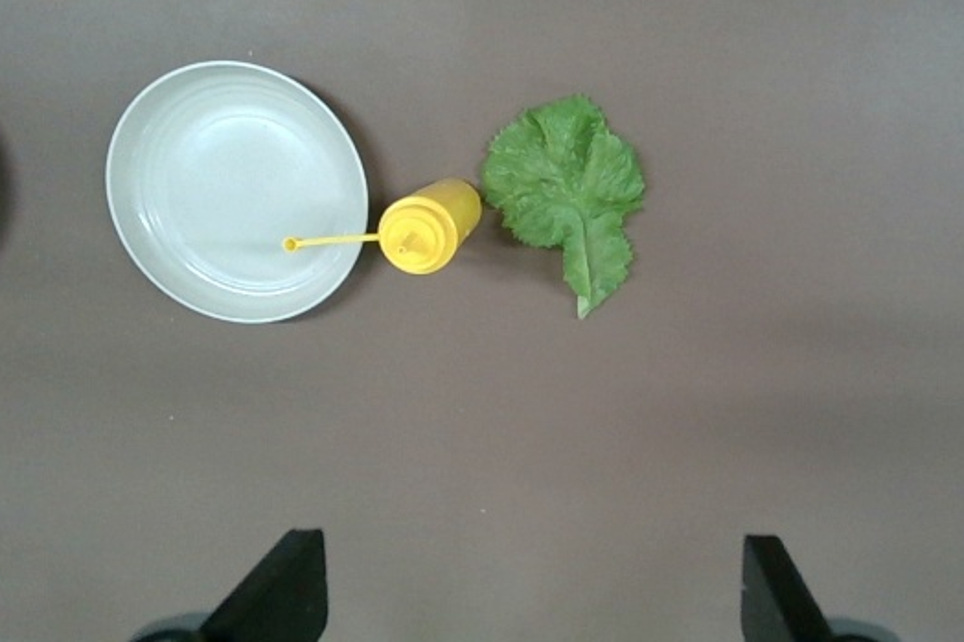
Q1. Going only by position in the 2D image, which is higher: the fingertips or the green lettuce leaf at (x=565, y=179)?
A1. In the 2D image, the green lettuce leaf at (x=565, y=179) appears higher than the fingertips.

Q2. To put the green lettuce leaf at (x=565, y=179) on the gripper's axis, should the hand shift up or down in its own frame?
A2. Move the gripper up.

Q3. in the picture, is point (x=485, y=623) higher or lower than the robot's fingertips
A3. Point (x=485, y=623) is lower in the picture.

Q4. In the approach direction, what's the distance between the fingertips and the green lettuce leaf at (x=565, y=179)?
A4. 40.1 cm in the pointing direction.

